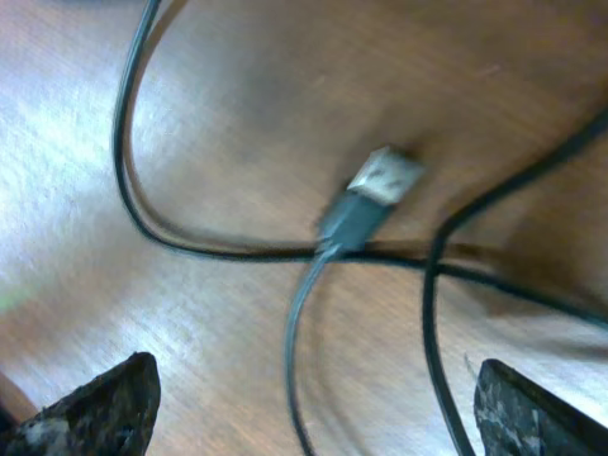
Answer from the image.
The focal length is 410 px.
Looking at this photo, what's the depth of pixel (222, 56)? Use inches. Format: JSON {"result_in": 4.9}
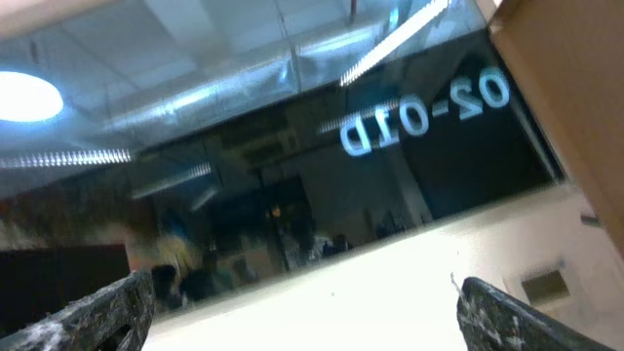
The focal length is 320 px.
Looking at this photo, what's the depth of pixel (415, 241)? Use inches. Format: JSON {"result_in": 28.1}
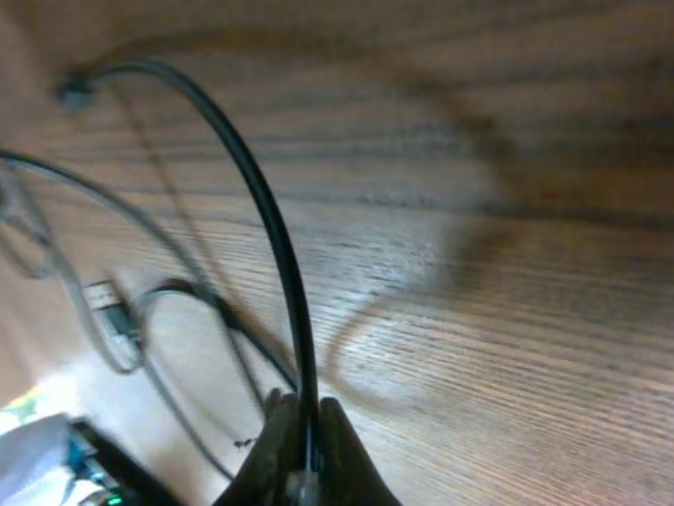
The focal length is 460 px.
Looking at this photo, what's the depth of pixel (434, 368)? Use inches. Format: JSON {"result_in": 4.2}
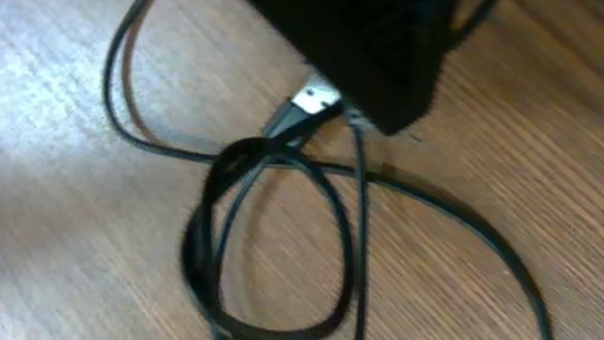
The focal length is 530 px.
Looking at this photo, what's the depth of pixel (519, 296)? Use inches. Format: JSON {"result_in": 6.3}
